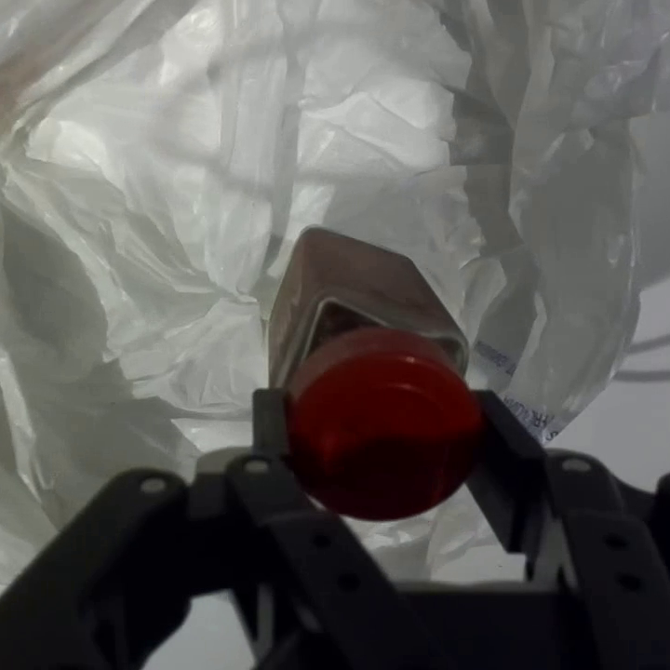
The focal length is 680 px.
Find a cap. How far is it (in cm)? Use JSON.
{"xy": [383, 412], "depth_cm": 14.4}
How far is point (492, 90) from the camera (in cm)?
26.2
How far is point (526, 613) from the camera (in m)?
0.091
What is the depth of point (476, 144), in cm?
27.6
